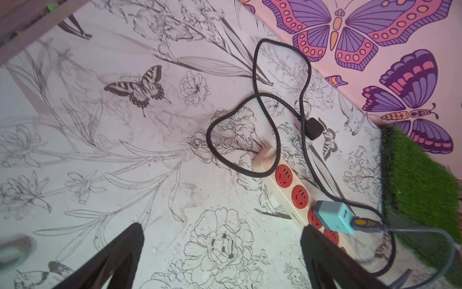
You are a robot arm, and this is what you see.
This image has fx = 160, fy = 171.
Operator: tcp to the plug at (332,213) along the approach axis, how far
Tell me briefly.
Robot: Approx. 0.111 metres.
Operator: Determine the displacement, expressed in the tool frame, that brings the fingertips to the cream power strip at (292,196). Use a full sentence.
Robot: Move 0.119 metres to the right, 0.115 metres down and 0.146 metres forward.
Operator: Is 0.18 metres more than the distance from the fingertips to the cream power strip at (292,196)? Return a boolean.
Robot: False
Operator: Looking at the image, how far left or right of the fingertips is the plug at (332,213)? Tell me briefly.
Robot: Roughly 0.167 metres to the right for the plug at (332,213).
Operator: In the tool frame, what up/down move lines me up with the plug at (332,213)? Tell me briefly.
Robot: Move the gripper 0.114 metres down.
